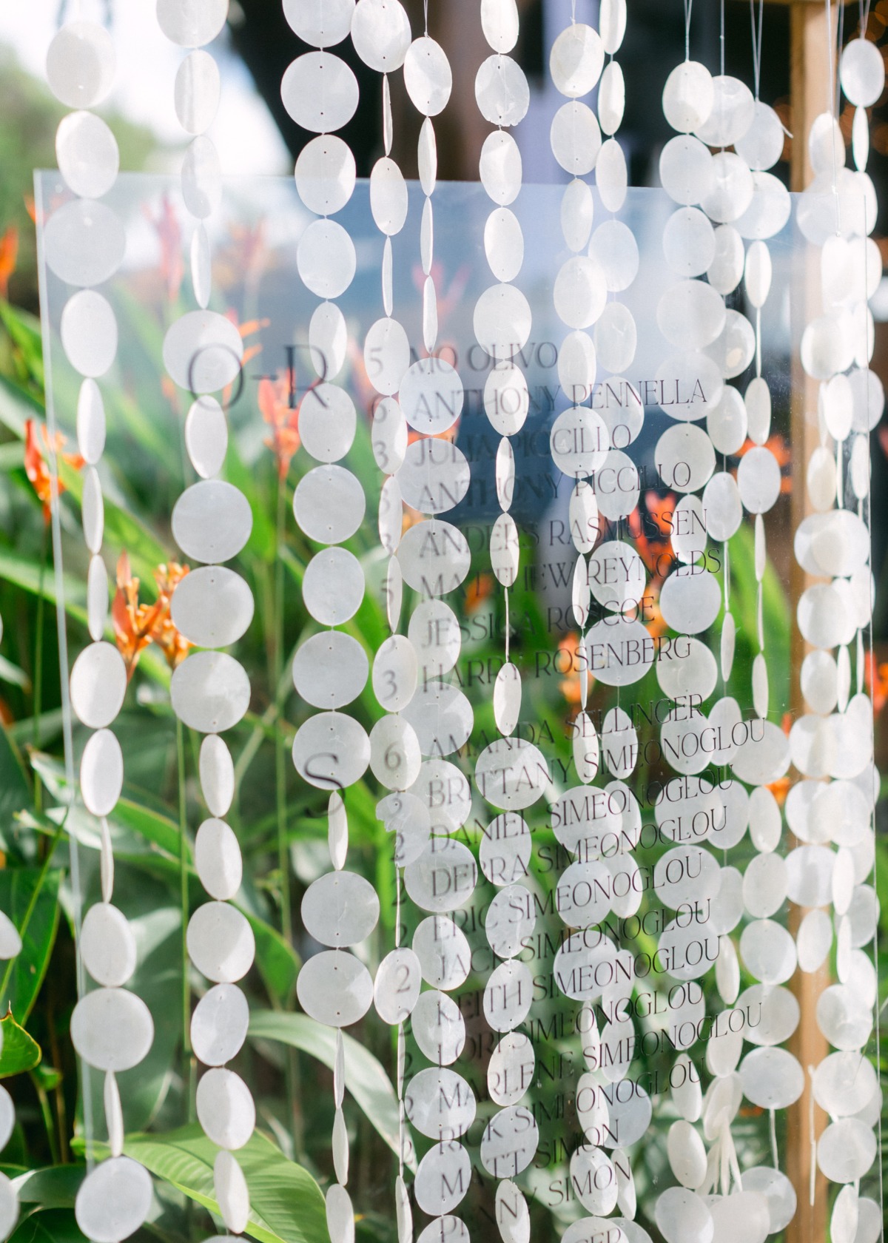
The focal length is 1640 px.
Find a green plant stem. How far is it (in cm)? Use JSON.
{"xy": [284, 813], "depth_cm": 125.3}
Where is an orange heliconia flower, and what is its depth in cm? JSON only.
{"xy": [147, 615], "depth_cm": 118.9}
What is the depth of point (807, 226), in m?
1.307
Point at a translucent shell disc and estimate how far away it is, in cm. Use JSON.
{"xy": [320, 92], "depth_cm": 113.1}
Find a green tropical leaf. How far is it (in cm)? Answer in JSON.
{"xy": [356, 1064], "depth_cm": 123.8}
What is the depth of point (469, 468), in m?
1.205
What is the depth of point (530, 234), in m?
1.217
